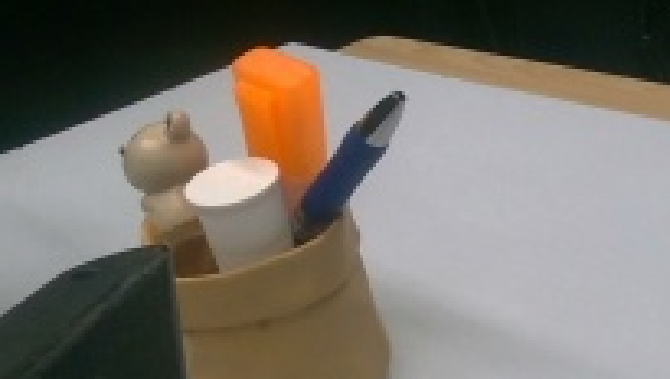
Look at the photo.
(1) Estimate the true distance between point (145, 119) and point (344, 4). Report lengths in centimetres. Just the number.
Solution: 100.2
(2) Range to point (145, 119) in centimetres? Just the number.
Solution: 57.9
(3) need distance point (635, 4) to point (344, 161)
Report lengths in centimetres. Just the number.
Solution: 153.6
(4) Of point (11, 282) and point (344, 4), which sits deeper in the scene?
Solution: point (344, 4)
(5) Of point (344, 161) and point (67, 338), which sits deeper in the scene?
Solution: point (344, 161)
